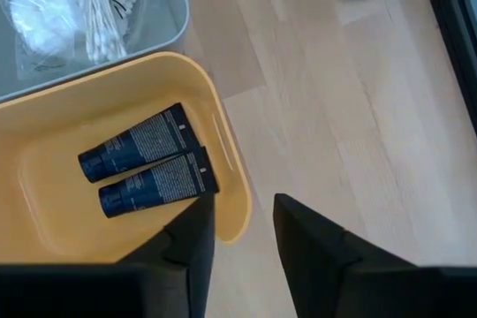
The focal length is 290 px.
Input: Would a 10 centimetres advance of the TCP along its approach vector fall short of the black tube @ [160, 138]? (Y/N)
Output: Y
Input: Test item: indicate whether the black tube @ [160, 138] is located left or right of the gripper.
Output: left
